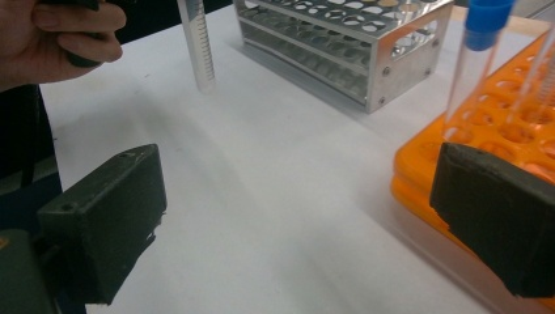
Is the point at (312, 128) in front of the point at (265, 255), as seen from the camera?
No.
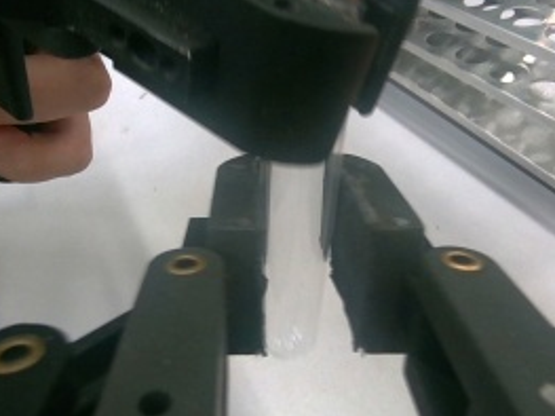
Is the point at (17, 279) in front of the point at (340, 45), as seen from the camera?
No.
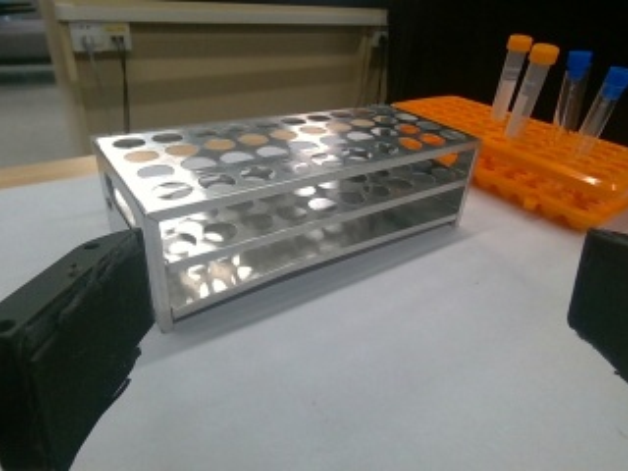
Is the point at (387, 289) in front of the point at (250, 334), as seen from the camera?
No.
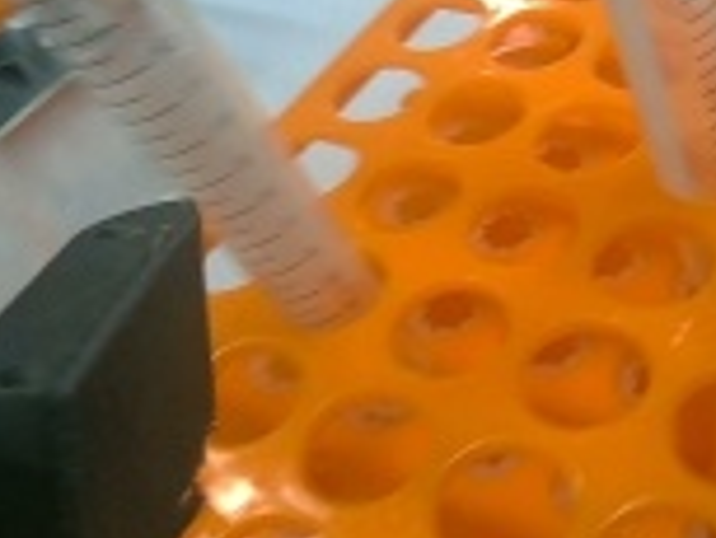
Is the point at (648, 53) in front of the point at (395, 278), as seen from the camera?
Yes.
